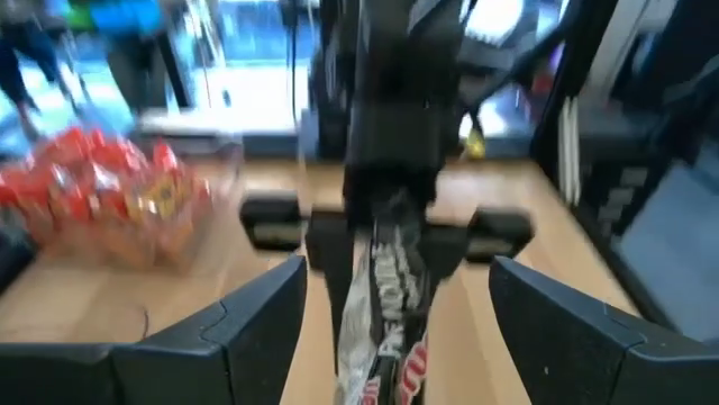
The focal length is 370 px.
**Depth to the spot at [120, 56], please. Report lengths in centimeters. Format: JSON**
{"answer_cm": 189.3}

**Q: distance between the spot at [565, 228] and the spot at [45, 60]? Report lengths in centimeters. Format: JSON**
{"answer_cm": 314.0}

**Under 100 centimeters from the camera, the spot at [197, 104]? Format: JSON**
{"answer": false}

